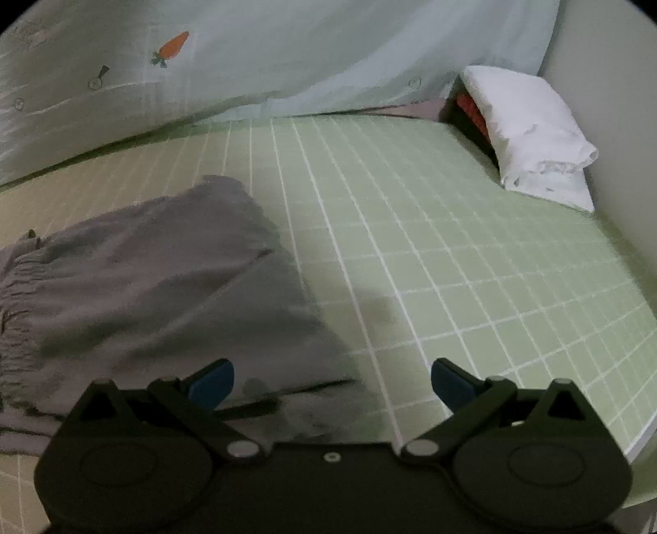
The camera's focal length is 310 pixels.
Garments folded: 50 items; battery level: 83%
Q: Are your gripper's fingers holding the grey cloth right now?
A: No, the fingers are open and not gripping the cloth.
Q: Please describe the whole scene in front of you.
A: A bed covered in a pale green sheet with a white grid pattern fills most of the view, with a crumpled grey garment or cloth on the left. A folded white item rests on something red in the upper right corner, and a pale fabric with a carrot design runs along the back. My black gripper with blue-tipped fingers is at the bottom.
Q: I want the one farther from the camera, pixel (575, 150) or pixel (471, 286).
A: Pixel (575, 150)
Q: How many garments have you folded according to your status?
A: I have folded 50 items.
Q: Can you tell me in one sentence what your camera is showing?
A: I see a piece of grey cloth lying on a bed with a pale green checked sheet, with my black gripper at the bottom of the view.
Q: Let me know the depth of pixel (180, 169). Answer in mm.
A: 371 mm
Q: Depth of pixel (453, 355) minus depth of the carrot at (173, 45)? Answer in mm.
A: -91 mm
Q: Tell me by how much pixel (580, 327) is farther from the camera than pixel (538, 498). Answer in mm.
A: 204 mm
